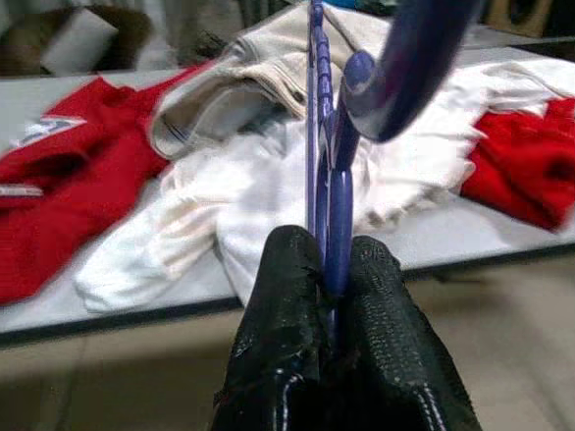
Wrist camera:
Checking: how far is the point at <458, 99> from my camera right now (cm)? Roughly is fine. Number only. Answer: 45
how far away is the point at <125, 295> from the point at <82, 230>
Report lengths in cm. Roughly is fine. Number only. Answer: 8
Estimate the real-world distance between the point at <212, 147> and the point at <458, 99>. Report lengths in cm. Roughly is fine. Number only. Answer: 28
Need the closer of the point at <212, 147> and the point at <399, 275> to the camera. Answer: point at <399, 275>
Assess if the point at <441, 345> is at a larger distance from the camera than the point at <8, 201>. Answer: no
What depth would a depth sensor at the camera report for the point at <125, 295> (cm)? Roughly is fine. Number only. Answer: 26
